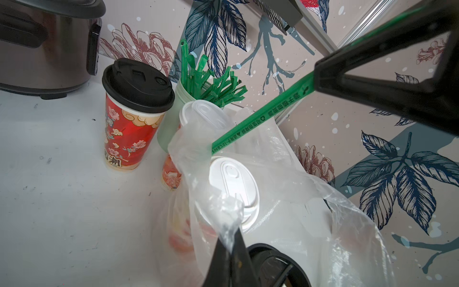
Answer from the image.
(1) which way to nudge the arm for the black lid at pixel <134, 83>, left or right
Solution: I'd say left.
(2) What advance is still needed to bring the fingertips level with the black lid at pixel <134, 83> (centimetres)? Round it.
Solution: 14cm more.
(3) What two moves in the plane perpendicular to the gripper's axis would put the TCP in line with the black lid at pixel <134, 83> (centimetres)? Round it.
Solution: Go 11cm to the left and 6cm up.
